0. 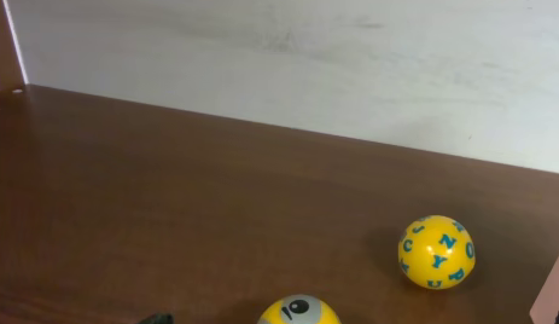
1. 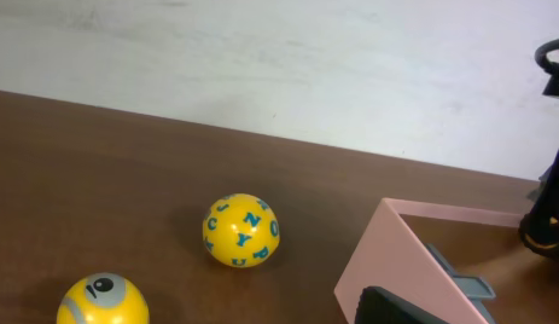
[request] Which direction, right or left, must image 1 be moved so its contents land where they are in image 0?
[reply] right
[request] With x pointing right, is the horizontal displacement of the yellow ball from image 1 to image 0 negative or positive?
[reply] positive
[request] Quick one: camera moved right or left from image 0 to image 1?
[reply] right
